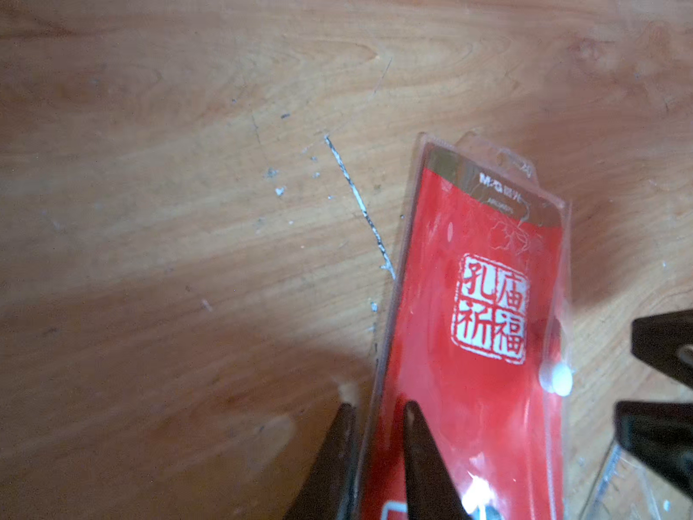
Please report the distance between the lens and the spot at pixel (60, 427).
8 cm

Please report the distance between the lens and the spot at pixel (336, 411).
10 cm

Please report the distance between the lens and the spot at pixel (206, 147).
11 cm

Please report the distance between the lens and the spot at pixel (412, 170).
13 cm

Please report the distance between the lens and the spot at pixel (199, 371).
9 cm

